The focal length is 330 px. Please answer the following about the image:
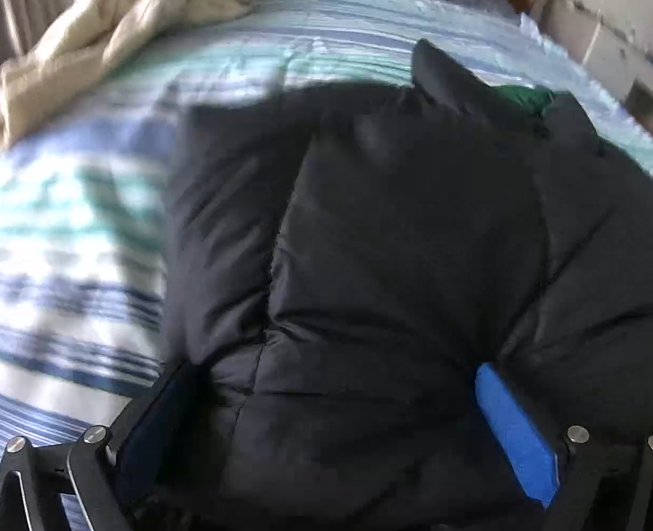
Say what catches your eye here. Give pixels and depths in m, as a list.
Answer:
- large black puffer jacket (417, 249): 0.115 m
- cream towel (114, 36): 0.292 m

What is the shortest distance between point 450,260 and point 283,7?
2.373 feet

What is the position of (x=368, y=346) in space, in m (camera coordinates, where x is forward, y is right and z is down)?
(0.104, 0.014, 0.026)

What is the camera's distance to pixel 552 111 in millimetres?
231

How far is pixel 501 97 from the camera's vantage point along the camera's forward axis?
0.227m

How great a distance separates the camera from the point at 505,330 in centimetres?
11.3

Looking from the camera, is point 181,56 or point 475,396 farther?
point 181,56

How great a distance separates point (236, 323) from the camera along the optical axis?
0.107 metres

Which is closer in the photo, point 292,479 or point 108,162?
point 292,479

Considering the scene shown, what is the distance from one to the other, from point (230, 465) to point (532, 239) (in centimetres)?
14.5

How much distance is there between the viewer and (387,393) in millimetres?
98

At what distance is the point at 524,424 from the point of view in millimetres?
70

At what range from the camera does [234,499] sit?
7.8cm

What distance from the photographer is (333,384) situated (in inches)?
3.89

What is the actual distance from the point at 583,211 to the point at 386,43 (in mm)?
414

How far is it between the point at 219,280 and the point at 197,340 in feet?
0.077

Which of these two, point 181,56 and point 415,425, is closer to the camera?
point 415,425

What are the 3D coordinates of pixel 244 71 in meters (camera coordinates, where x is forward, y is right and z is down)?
(0.282, -0.083, -0.195)
